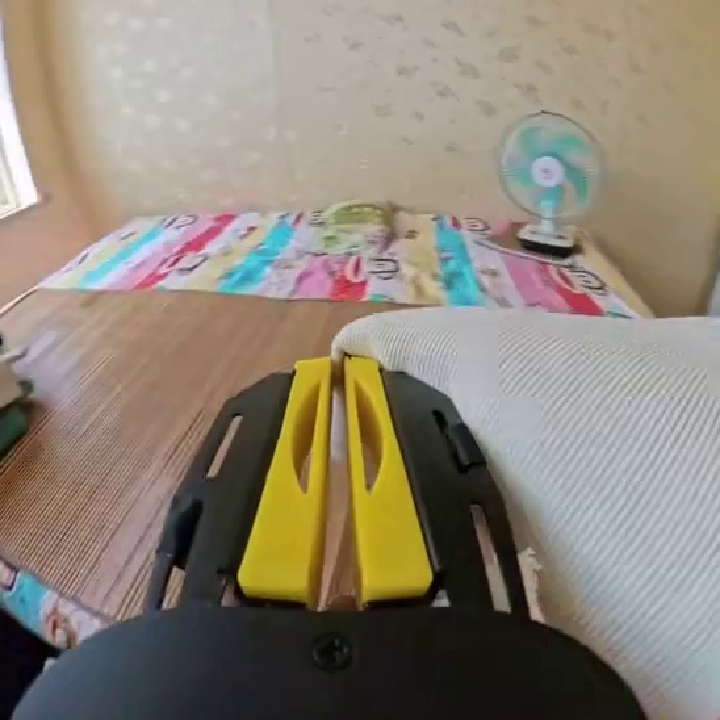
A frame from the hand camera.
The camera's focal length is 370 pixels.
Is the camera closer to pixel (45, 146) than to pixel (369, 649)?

no

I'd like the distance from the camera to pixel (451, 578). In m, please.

0.059 metres

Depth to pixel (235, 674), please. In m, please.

0.039 metres

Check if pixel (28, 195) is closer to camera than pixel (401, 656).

no

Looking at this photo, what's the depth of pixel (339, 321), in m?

0.788 metres

